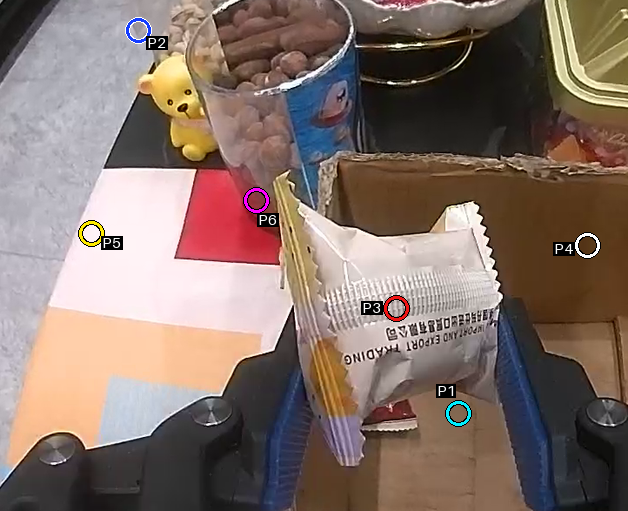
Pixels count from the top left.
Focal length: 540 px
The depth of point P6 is 356mm.
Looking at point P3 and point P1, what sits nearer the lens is point P3.
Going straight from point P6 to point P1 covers 186mm.
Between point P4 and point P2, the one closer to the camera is point P4.
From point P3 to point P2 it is 422mm.
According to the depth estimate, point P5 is 410mm from the camera.
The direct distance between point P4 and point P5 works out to 359mm.
